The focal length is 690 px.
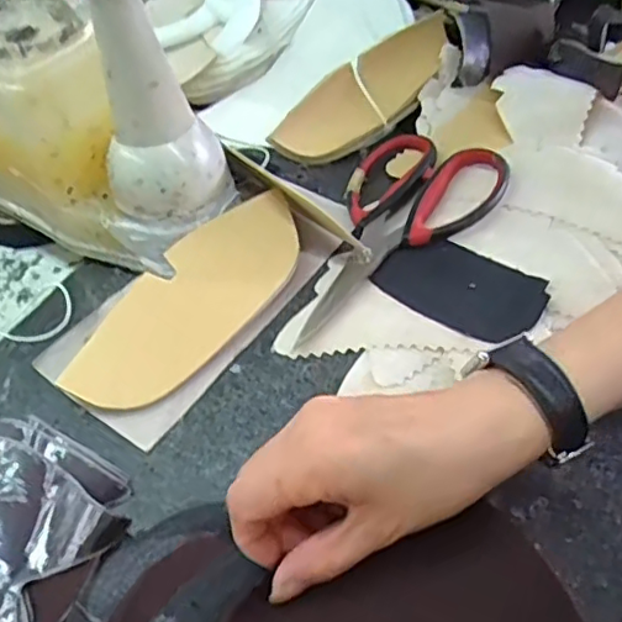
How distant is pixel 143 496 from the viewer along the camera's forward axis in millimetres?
348

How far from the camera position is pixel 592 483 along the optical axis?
33.8 centimetres

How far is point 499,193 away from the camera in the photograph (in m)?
0.446

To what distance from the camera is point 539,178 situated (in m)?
0.452

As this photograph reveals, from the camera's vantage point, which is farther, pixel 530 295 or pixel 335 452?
pixel 530 295

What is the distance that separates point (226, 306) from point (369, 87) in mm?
202

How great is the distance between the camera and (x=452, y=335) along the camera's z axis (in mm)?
387

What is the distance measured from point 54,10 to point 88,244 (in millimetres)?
145

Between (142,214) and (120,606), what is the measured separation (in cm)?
21.5

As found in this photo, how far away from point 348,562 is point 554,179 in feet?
0.941

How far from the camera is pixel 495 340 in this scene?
15.00 inches

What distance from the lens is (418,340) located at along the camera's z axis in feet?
1.277

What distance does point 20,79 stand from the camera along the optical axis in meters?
0.379

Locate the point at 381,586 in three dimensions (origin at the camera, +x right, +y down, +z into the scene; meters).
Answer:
(0.029, 0.113, 0.285)

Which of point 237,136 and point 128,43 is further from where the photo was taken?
point 237,136

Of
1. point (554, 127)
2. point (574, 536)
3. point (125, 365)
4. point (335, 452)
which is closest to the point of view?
point (335, 452)

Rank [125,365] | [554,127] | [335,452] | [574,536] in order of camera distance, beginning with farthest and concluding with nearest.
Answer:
[554,127] > [125,365] > [574,536] > [335,452]

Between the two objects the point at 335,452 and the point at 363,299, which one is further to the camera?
the point at 363,299

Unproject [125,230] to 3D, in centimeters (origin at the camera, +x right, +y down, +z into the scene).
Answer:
(-11.2, -4.9, 41.6)

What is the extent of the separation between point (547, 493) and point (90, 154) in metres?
0.324

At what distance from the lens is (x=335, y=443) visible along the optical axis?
272mm

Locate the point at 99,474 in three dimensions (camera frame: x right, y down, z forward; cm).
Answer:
(-10.7, 8.3, 35.0)
